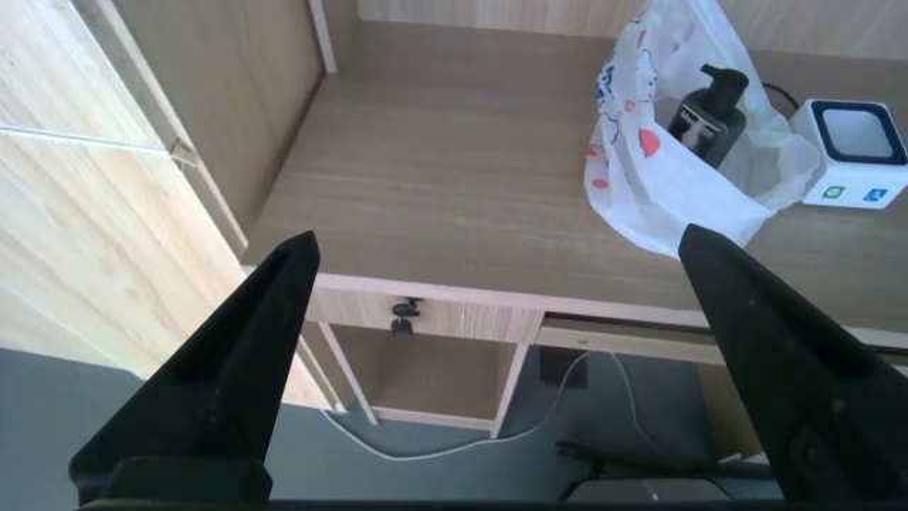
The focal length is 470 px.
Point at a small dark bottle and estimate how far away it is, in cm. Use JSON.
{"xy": [707, 125], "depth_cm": 46.7}
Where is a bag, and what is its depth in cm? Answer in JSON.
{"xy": [657, 190], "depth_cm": 44.8}
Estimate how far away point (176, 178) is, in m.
0.425
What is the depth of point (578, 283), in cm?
46.0
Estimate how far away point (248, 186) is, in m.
0.511
